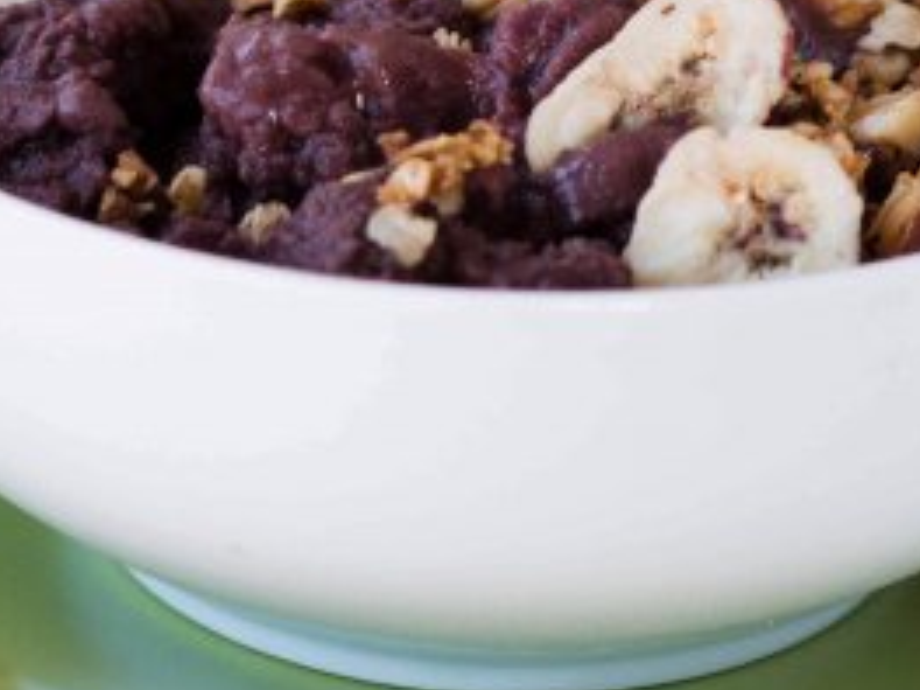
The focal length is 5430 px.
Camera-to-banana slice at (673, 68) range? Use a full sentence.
From where the picture was taken, the banana slice at (673, 68) is about 56.1 cm away.
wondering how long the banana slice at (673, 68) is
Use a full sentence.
From one end to the other, the banana slice at (673, 68) is roughly 2.9 cm.
